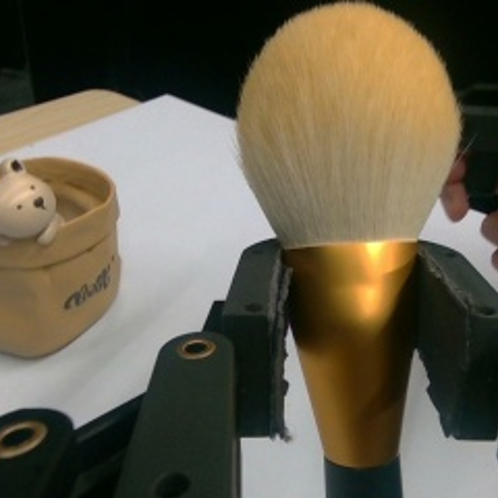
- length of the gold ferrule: 4.3 centimeters
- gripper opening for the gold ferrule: 2.2 centimeters
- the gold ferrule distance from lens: 8.2 centimeters
